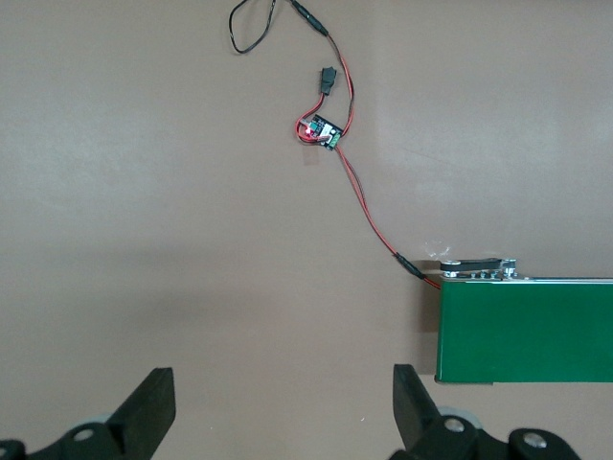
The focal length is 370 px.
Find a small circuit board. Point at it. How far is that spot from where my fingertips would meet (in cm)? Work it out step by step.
Where the fingertips would meet: pixel (286, 374), depth ≈ 16.4 cm
Small circuit board: pixel (320, 128), depth ≈ 55.2 cm
Forward = object depth − fingertip depth = 55.2 − 16.4 = 38.8 cm
Right of the fingertips ≈ 2.6 cm
Down from the fingertips ≈ -21.9 cm
Total distance = √(forward² + right² + down²) = √(38.8² + 2.6² + (-21.9)²) = 44.6 cm
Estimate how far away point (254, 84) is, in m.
0.553
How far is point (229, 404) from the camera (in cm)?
60.6
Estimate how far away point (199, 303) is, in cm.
58.7
